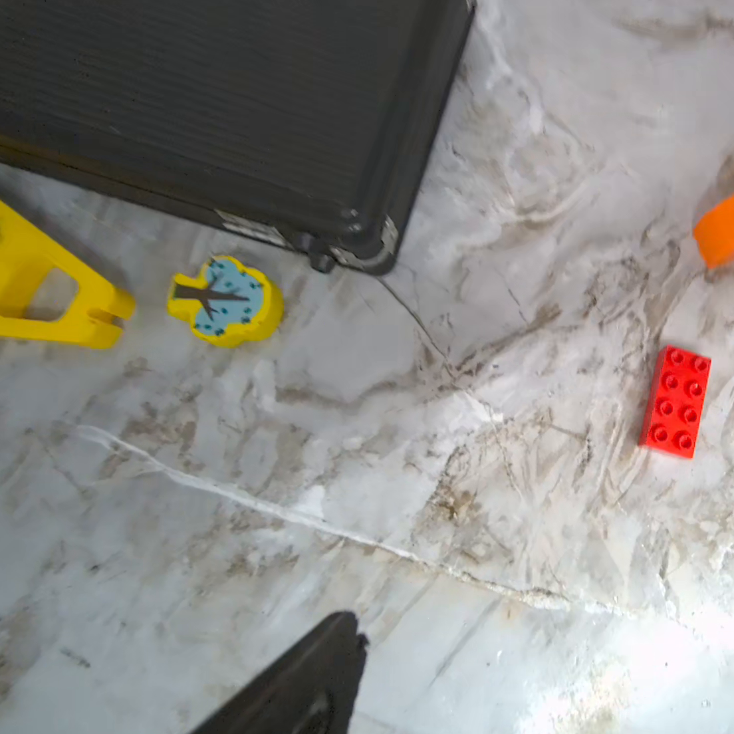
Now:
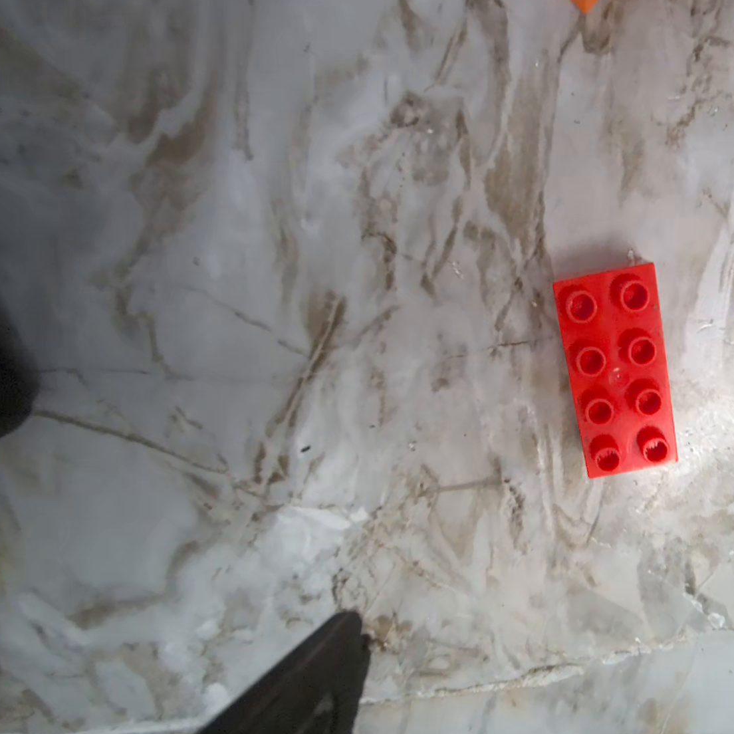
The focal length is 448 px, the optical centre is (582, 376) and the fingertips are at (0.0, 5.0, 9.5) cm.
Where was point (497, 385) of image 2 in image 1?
[609, 386]
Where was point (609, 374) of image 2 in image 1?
[676, 394]
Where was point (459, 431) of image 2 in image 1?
[578, 400]
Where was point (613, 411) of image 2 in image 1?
[672, 412]
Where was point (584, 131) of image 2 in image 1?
[693, 305]
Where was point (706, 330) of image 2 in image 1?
[718, 413]
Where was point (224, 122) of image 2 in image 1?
[556, 227]
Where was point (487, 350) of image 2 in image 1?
[613, 367]
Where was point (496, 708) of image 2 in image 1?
[494, 612]
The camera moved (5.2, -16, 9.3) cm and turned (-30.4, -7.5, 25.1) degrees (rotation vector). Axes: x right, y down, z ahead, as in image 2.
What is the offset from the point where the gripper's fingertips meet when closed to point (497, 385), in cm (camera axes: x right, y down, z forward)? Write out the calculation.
Match in image 1: (609, 386)
Lens distortion: small
Corrected for the turn = (609, 386) rotated by (30.4, 7.5, -25.1) degrees = (620, 102)
Disparity in y = 102 − 385 = -283 px
Pixels from centre = 102 − 376 = -274 px
Depth = (focal length × move down − pixels from centre × move ahead) ÷ disparity = (448 × (-16) − (-274) × 9.3) ÷ (-283) = (-7168 − (-2548.2)) ÷ (-283) = -4619.8 ÷ (-283) = 16.3 cm
Right of the camera = (x − centre x) × depth ÷ focal length = (497 − 582) × 16.3 ÷ 448 = -3.1 cm
Down from the camera = (y − centre y) × depth ÷ focal length = (385 − 376) × 16.3 ÷ 448 = 0.3 cm
Offset = (right, down, depth) − fingertips = (-3.1, 0.3, 16.3) − (0.0, 5.0, 9.5) = (-3.1, -4.7, 6.8) cm
Would the fingertips close on that exact spot? no
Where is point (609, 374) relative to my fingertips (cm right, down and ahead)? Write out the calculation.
Match in image 1: (676, 394)
Lens distortion: small
Corrected for the turn = (676, 394) rotated by (30.4, 7.5, -25.1) degrees = (699, 71)
Disparity in y = 71 − 374 = -303 px
Pixels from centre = 71 − 376 = -305 px
Depth = (focal length × move down − pixels from centre × move ahead) ÷ disparity = (448 × (-16) − (-305) × 9.3) ÷ (-303) = (-7168 − (-2836.5)) ÷ (-303) = -4331.5 ÷ (-303) = 14.3 cm
Right of the camera = (x − centre x) × depth ÷ focal length = (609 − 582) × 14.3 ÷ 448 = 0.9 cm
Down from the camera = (y − centre y) × depth ÷ focal length = (374 − 376) × 14.3 ÷ 448 = -0.1 cm
Offset = (right, down, depth) − fingertips = (0.9, -0.1, 14.3) − (0.0, 5.0, 9.5) = (0.9, -5.1, 4.8) cm
Would the fingertips close on that exact spot? no
